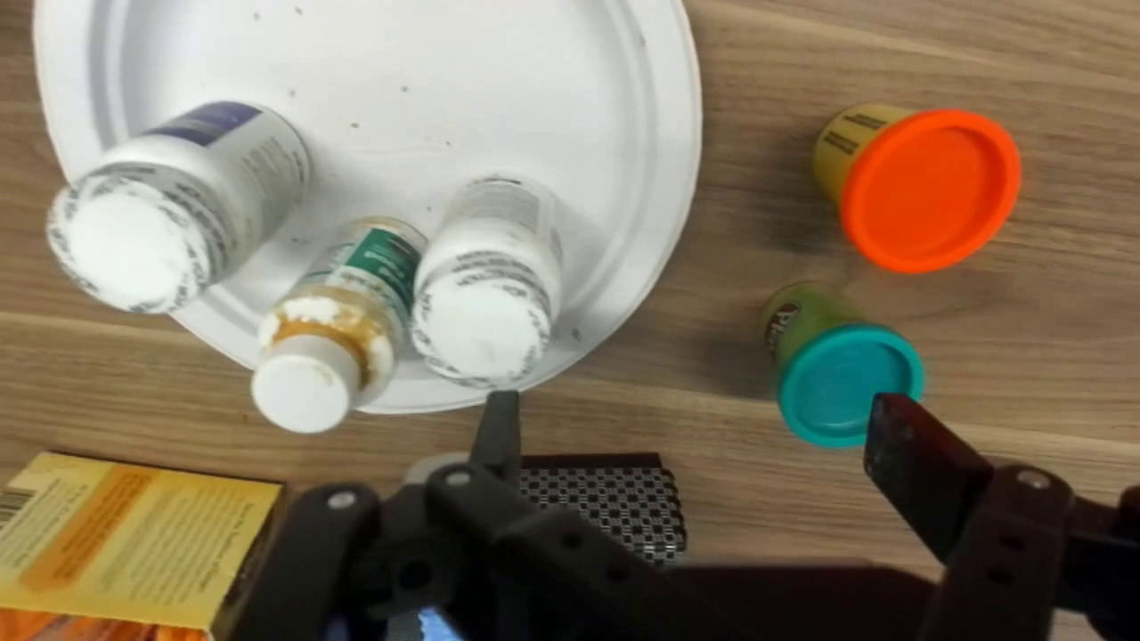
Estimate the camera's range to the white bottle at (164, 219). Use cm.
16.8

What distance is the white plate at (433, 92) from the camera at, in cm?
23.3

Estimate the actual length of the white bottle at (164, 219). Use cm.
8.7

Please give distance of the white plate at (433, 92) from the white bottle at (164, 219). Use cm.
10.2

